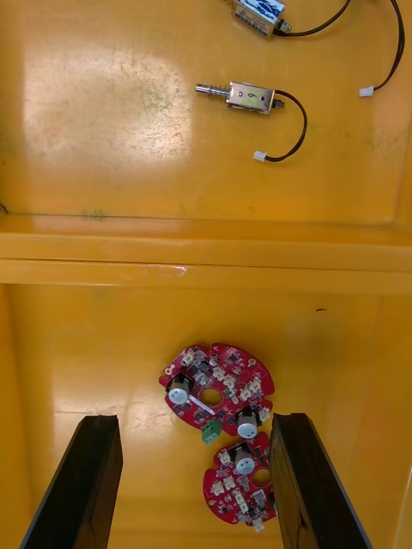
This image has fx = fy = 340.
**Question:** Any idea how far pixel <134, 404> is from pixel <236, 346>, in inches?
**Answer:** 4.1 inches.

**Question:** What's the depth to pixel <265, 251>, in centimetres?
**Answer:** 19.5 centimetres.

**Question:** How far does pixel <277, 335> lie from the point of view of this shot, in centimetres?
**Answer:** 27.6 centimetres.

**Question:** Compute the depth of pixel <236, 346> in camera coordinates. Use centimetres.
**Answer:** 27.9 centimetres.

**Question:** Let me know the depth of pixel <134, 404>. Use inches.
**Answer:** 11.5 inches.

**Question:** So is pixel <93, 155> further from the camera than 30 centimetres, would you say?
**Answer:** Nope.

